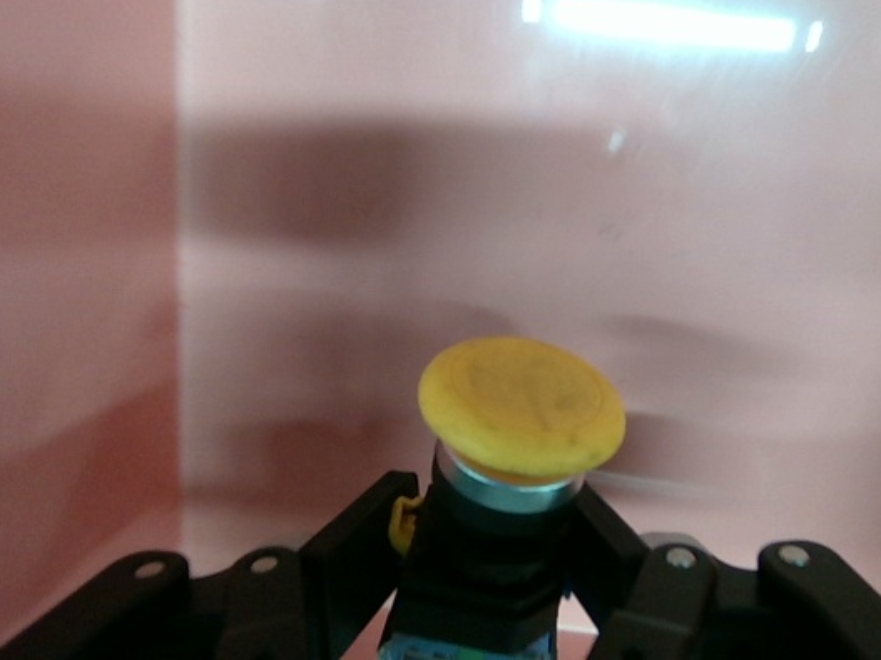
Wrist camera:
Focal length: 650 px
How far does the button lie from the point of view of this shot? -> 4.5 inches
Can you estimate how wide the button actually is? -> 1.6 inches
